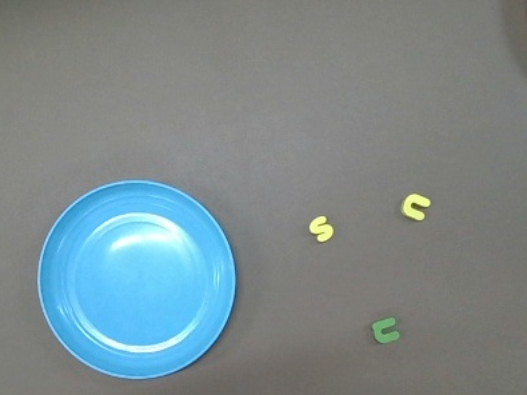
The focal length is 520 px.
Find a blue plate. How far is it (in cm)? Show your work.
Location: (136, 272)
Endpoints: (137, 180), (137, 378)
Size in the image = 378 − 180 = 198 px
True size ≈ 19.9 cm
Distance = focal length × true size ÷ size in the image = 520 × 19.9 ÷ 198 = 52.3 cm
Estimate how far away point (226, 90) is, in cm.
52.5
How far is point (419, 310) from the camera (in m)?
0.53
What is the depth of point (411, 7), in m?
0.51
